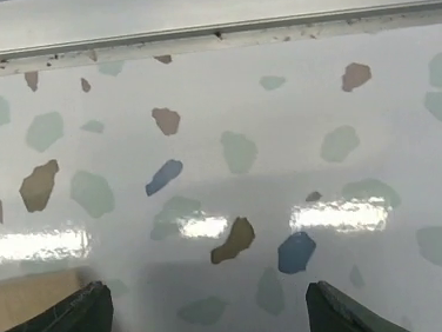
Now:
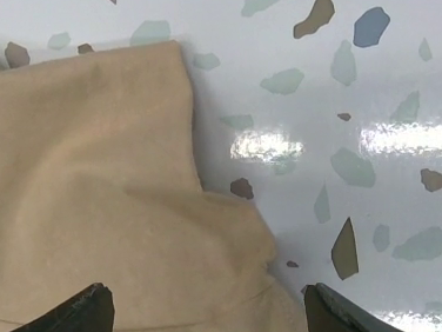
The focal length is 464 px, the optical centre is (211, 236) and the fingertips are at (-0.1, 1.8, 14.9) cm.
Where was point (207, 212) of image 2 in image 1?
out of view
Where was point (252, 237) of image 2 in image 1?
out of view
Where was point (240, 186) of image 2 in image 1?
out of view
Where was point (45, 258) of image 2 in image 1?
out of view
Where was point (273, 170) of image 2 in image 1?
out of view
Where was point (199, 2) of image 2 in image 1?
[101, 224]
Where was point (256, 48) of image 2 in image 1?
[170, 274]
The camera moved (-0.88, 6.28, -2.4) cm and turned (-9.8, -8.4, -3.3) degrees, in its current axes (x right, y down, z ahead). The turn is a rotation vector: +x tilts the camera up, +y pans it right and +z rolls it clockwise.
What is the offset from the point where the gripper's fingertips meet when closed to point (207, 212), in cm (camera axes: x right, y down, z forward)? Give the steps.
Same point in image 1: out of view, so can't triangulate
Depth by eye ≈ 21.0 cm
Right of the camera = (x - centre x) * depth / focal length = (207 - 211) * 21.0 / 464 = -0.2 cm
Down from the camera = (y - centre y) * depth / focal length = (212 - 236) * 21.0 / 464 = -1.1 cm
From the fingertips = (right, down, depth) - fingertips = (-0.2, -1.1, 21.0) - (-0.1, 1.8, 14.9) = (-0.1, -2.9, 6.1) cm
If I closed now, would that point be between the fingertips? no
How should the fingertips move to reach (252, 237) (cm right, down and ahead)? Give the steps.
Same point in image 1: out of view, so can't triangulate
Depth by eye ≈ 20.8 cm
Right of the camera = (x - centre x) * depth / focal length = (252 - 211) * 20.8 / 464 = 1.8 cm
Down from the camera = (y - centre y) * depth / focal length = (237 - 236) * 20.8 / 464 = 0.0 cm
From the fingertips = (right, down, depth) - fingertips = (1.8, 0.0, 20.8) - (-0.1, 1.8, 14.9) = (1.9, -1.8, 5.9) cm
If I closed now, would that point be between the fingertips? no
